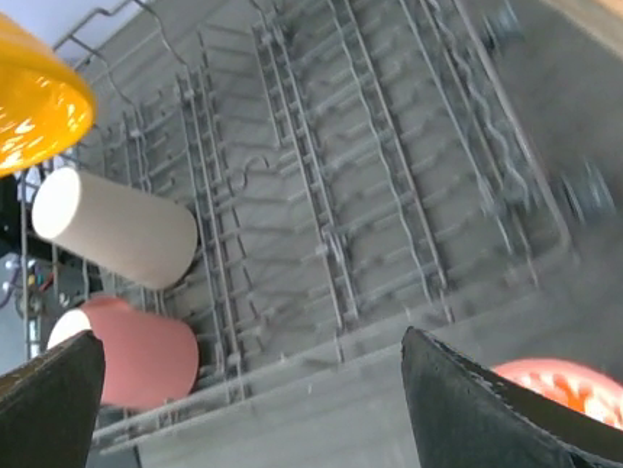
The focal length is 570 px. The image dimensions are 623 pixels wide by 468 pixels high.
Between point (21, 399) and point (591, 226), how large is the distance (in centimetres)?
35.1

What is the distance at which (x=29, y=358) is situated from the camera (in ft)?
2.058

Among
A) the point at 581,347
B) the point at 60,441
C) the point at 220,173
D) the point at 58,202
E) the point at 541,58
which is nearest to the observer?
the point at 60,441

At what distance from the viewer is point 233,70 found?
57.8 centimetres

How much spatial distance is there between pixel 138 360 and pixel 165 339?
35 millimetres

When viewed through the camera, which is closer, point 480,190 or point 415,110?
point 480,190

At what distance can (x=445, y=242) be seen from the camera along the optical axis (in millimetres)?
407

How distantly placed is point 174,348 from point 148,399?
4.7 centimetres

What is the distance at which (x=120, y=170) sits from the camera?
63.1 cm

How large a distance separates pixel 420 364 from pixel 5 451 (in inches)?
3.52

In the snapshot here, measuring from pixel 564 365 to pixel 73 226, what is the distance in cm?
35.1

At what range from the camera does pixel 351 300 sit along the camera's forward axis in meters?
0.431

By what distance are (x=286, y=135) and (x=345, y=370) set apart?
8.62 inches

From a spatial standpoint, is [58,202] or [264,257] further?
[264,257]

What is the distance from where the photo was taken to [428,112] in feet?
1.468

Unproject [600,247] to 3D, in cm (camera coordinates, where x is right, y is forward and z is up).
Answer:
(17.4, 35.5, -0.8)

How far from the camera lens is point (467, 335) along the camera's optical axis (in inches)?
15.00

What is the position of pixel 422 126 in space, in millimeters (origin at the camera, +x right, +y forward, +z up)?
(83, 442, 80)

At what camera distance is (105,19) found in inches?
30.57

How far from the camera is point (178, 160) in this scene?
1.914ft

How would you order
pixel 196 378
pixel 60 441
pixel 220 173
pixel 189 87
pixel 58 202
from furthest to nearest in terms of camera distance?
pixel 189 87 > pixel 220 173 > pixel 196 378 > pixel 58 202 > pixel 60 441

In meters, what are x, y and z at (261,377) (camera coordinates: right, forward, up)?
(-0.041, 0.458, -0.117)

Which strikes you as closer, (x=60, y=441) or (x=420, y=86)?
(x=60, y=441)
